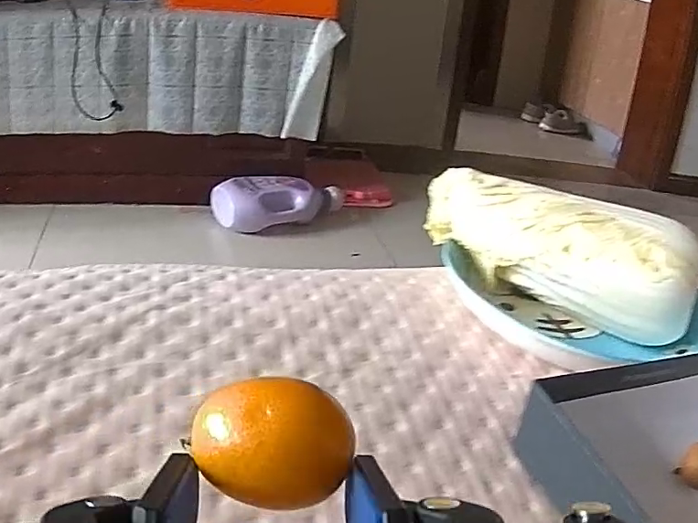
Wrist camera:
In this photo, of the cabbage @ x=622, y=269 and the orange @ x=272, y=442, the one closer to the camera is the orange.
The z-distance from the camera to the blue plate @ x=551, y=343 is 35.6 cm.
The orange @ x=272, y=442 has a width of 3.5 cm.
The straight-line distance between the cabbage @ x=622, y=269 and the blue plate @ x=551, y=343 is 7.9 cm.
